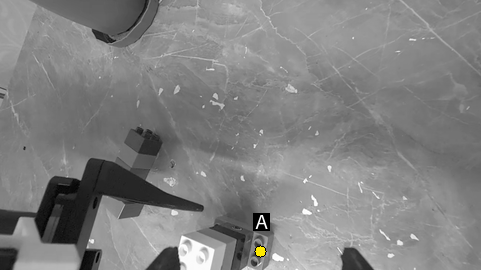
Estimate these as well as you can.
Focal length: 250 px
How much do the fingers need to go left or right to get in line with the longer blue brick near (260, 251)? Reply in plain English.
Laterally, the longer blue brick near (260, 251) lies away from the gripper tips by 0.005 metres to the right.
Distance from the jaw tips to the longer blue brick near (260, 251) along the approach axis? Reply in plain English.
Only counting the approach direction, the longer blue brick near (260, 251) is forward of the fingertip plane by 0.107 metres.
